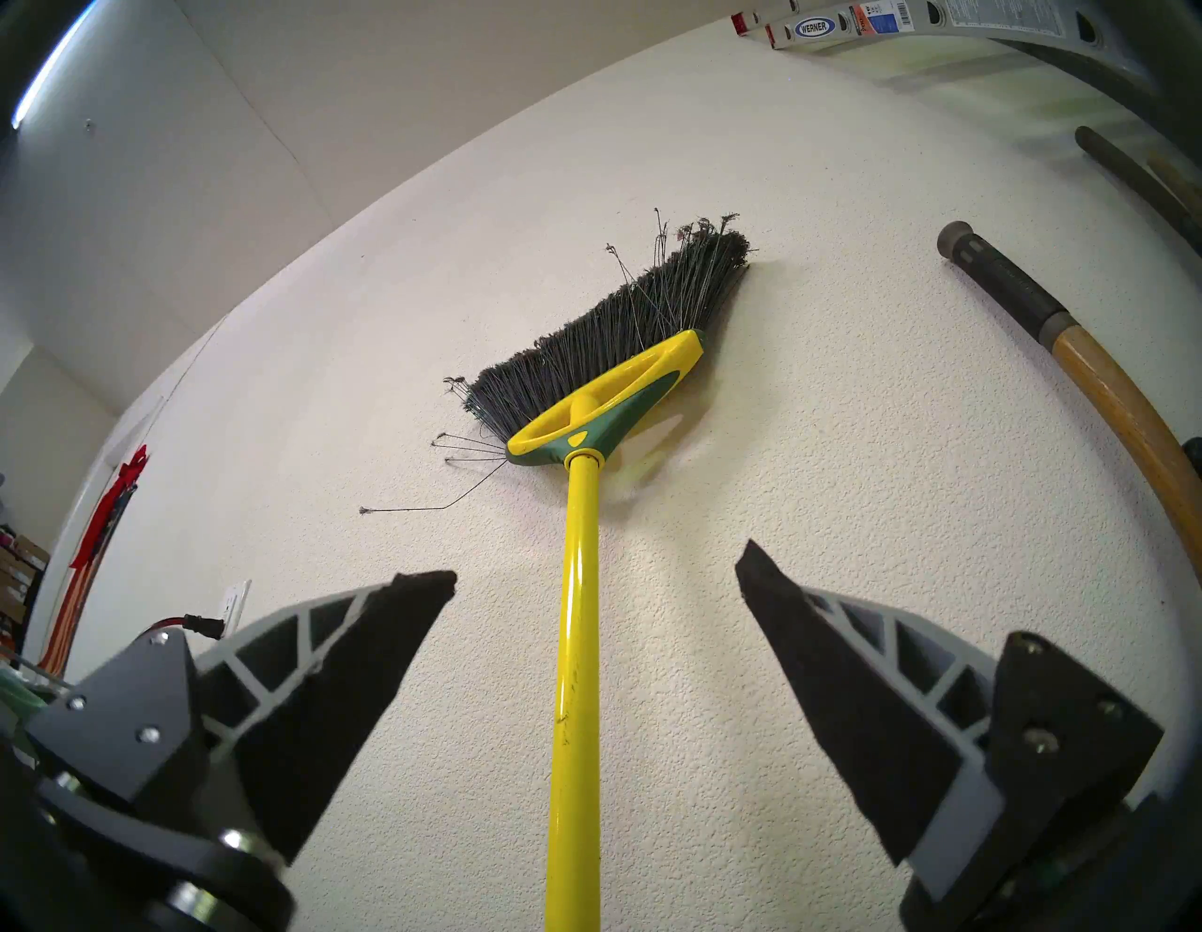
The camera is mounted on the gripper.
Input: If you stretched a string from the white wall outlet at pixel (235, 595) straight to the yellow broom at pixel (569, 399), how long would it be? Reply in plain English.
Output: Going straight from the white wall outlet at pixel (235, 595) to the yellow broom at pixel (569, 399) covers 0.612 metres.
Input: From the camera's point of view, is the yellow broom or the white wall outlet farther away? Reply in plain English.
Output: Out of the white wall outlet and the yellow broom, the one further from the camera is the white wall outlet.
